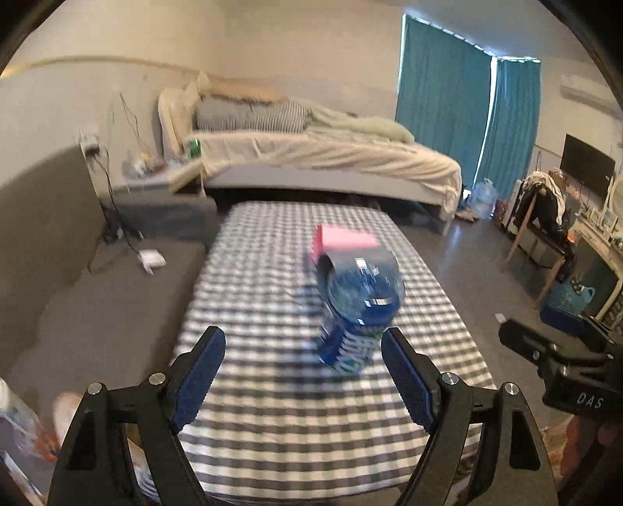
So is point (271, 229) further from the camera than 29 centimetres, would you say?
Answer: Yes
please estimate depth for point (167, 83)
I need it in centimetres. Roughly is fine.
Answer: Approximately 108 centimetres.
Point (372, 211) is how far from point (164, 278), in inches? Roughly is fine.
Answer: It comes to 24 inches.
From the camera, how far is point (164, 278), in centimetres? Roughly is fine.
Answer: Close to 62 centimetres.
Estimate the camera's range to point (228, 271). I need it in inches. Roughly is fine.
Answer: Estimated at 14 inches.
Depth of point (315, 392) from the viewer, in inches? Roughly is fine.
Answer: I'd estimate 9 inches.
